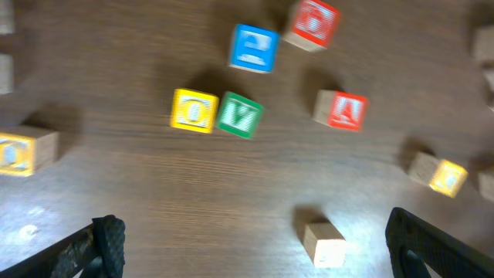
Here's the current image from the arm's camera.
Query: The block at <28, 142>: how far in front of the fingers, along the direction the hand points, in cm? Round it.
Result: I'd say 9 cm.
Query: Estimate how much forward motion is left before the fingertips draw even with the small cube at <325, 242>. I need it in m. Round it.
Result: 0.10 m along the approach axis.
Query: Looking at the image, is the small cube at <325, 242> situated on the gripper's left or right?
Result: Should be right.
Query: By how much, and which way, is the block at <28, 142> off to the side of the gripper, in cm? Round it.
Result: Around 16 cm left.
